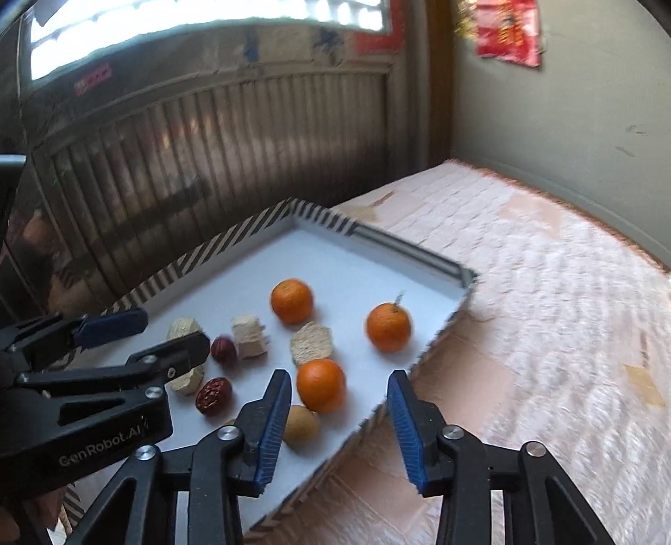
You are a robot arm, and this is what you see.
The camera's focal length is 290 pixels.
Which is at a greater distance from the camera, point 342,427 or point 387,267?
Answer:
point 387,267
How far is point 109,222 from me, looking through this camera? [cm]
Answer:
26.9 centimetres
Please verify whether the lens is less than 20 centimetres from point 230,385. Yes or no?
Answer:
yes
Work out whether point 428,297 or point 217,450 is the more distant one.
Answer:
point 428,297
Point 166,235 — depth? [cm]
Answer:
33.8 centimetres
